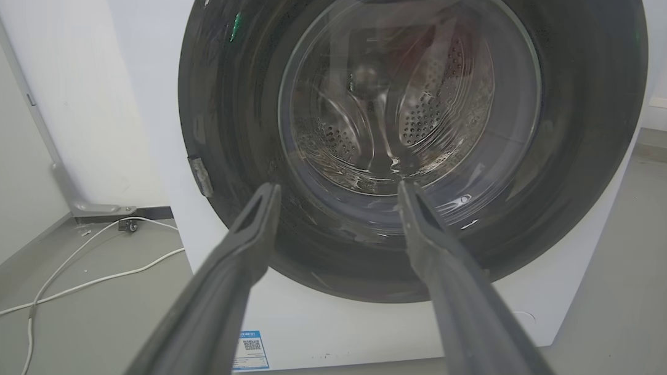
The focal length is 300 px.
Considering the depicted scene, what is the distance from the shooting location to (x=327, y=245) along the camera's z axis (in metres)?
0.402

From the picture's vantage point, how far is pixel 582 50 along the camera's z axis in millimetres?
281

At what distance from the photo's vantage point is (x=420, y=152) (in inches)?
16.78

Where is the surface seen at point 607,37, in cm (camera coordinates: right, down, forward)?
(26.9, -14.7, 26.8)

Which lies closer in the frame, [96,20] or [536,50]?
[536,50]

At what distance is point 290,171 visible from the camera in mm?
382

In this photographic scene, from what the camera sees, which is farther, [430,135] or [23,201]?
[23,201]

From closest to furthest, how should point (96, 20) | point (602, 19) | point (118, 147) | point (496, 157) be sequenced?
point (602, 19) → point (496, 157) → point (96, 20) → point (118, 147)

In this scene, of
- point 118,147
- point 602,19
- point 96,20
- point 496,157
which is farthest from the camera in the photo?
point 118,147

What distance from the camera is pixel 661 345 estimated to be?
0.563 meters

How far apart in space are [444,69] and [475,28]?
5.6 cm

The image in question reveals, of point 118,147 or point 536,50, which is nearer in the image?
point 536,50

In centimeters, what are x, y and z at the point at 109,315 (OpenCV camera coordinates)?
(-55.3, 31.8, 76.3)

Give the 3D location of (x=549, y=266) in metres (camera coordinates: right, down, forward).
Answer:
(0.338, 0.125, 0.460)

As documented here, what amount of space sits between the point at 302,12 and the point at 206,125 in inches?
5.89

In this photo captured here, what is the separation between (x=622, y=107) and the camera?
0.297m

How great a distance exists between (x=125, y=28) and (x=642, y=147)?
1925 mm

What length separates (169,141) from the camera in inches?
13.82

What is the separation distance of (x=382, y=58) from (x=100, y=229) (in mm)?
1185

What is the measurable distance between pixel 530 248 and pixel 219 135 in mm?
406

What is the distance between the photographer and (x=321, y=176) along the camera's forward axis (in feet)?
1.354

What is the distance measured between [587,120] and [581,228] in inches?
7.68

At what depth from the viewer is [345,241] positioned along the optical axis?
40.6 cm
